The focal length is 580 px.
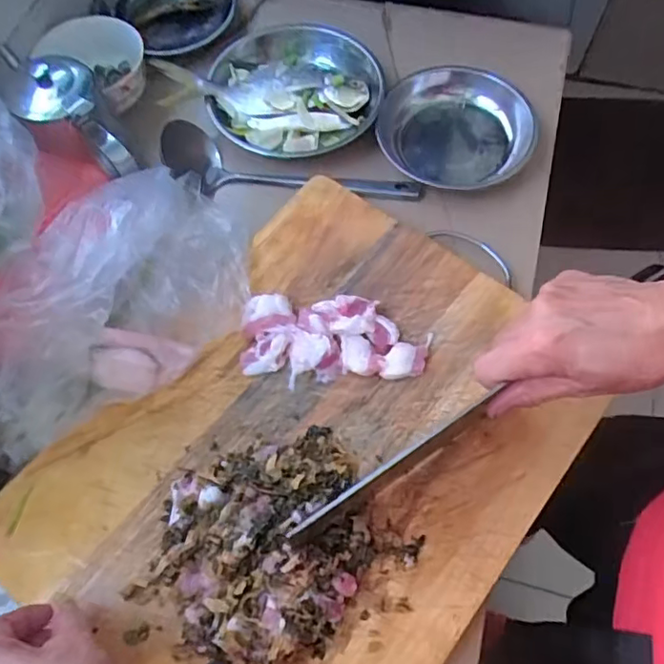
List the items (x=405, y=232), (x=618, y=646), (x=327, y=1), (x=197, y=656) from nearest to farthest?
(x=618, y=646), (x=197, y=656), (x=405, y=232), (x=327, y=1)

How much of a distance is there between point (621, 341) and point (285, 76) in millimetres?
404

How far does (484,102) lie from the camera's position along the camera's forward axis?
1.831ft

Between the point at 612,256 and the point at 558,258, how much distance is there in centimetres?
12.6

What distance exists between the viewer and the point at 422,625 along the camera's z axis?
0.37 m

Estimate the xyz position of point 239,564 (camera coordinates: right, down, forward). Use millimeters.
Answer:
(-59, 149, 372)

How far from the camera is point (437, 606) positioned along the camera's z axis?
372 millimetres

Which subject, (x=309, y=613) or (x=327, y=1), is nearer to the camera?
(x=309, y=613)

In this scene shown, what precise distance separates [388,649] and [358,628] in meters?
0.02

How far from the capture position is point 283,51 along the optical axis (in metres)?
0.60

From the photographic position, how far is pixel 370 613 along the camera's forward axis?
371 mm

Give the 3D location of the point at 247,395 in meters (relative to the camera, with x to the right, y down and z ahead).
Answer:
(-0.064, 0.048, 0.440)

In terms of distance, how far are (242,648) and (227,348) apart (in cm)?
20.7

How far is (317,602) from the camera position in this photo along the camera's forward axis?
357 mm

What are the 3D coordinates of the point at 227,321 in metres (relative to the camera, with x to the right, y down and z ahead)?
(-0.078, -0.007, 0.431)

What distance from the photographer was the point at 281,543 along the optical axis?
1.243ft

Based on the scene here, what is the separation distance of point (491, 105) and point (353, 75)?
0.14 m

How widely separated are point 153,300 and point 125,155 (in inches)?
5.37

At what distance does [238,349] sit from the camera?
45.2 centimetres

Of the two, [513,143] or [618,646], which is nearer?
[618,646]

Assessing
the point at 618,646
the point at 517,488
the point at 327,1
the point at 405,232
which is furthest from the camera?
the point at 327,1

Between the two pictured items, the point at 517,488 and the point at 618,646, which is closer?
the point at 618,646

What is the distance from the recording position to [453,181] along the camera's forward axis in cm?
53.7
